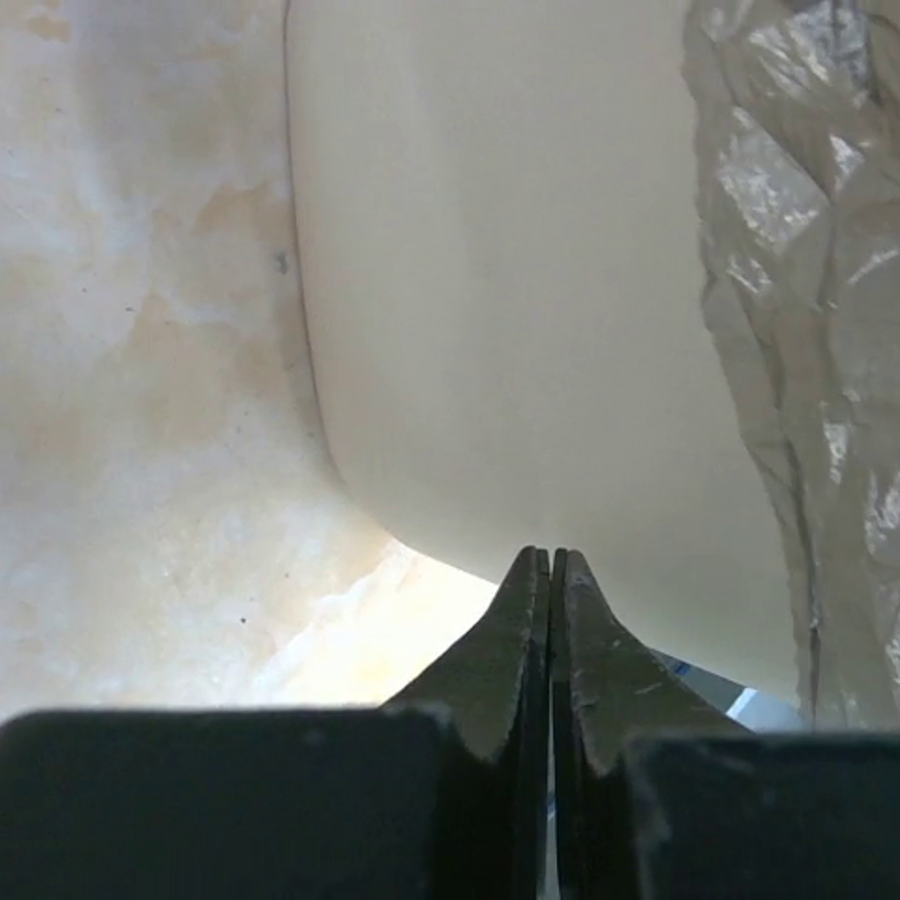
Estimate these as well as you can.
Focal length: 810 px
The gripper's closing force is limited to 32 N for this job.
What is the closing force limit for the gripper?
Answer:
The closing force limit is 32 N.
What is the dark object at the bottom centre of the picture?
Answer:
The gripper's jaws
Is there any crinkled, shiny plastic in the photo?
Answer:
Yes, there is crinkled, shiny plastic in view.
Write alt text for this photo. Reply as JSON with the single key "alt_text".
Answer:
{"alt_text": "Wrist camera view of dark gripper jaws in front of a smooth cream surface with wrinkled grey-brown plastic over one side, beside a mottled beige and white surface."}
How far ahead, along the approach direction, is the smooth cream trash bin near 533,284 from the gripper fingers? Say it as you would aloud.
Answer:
thirty-six millimetres
